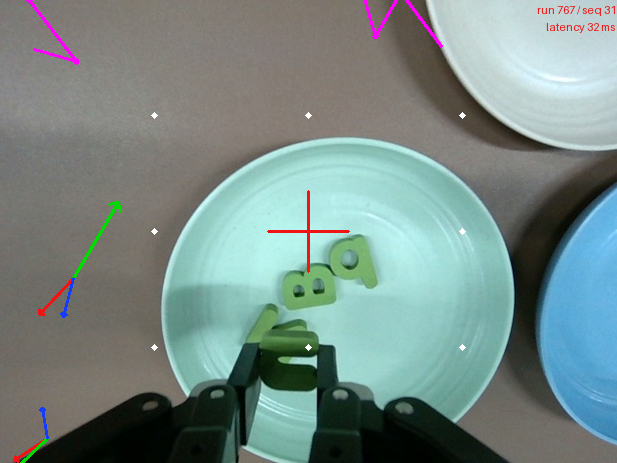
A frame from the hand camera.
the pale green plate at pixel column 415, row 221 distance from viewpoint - 218 mm.
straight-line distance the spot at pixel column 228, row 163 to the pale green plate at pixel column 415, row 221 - 114 mm.
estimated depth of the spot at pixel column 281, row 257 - 221 mm.
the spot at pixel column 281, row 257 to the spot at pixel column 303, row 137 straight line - 70 mm.
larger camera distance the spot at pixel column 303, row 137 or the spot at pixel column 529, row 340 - The spot at pixel column 529, row 340.
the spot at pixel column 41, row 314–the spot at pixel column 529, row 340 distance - 312 mm.
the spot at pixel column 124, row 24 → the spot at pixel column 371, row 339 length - 227 mm.
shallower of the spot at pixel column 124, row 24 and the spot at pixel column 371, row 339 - The spot at pixel column 124, row 24.
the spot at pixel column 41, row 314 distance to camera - 224 mm.
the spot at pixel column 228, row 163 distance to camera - 213 mm.
